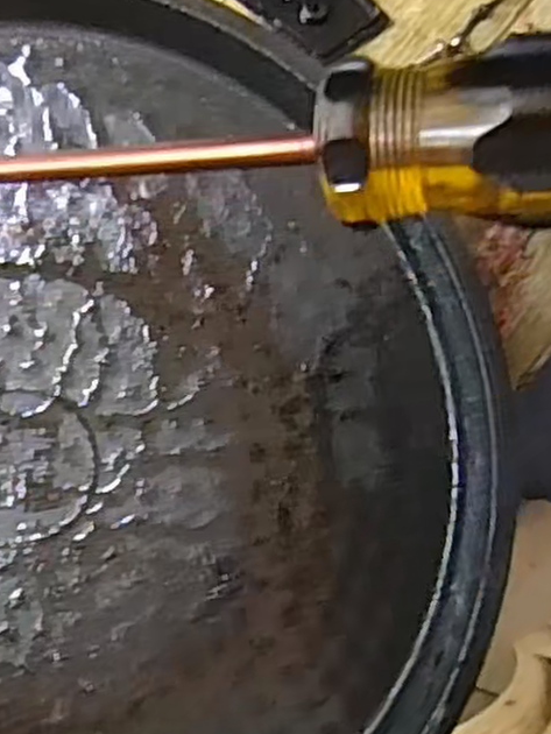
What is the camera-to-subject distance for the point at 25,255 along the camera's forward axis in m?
0.29

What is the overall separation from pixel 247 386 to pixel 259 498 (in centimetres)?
3.6

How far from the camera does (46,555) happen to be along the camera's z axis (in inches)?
11.40

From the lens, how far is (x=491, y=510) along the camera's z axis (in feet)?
0.88

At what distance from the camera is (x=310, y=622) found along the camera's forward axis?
27.8 cm

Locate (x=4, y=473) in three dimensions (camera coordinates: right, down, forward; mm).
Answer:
(-87, 35, 291)

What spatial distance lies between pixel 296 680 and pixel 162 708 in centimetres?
4.5

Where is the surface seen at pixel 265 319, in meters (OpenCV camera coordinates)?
(-0.003, -0.015, 0.287)

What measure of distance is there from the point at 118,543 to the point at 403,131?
0.664 ft

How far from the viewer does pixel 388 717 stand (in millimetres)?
280

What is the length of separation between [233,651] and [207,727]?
0.085 feet

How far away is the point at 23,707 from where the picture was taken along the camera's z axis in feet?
0.94

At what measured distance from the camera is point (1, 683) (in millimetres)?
287

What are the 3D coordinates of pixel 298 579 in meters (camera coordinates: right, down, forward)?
(0.008, 0.067, 0.278)

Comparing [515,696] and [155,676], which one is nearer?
[155,676]

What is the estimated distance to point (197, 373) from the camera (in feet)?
0.94

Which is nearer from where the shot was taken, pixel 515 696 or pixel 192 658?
pixel 192 658

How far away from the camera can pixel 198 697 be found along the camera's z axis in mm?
285

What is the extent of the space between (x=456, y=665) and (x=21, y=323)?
0.17 meters
